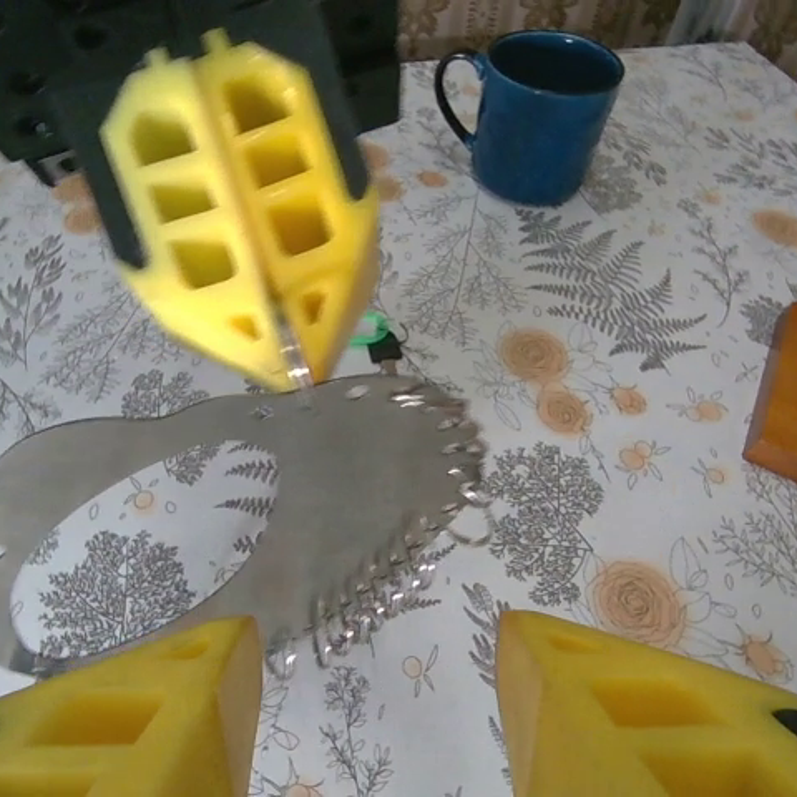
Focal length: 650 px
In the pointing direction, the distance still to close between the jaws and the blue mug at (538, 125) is 37 cm.
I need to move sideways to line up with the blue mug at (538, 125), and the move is 11 cm to the right.
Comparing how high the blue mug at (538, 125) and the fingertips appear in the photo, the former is higher.
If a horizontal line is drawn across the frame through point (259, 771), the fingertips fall above it.
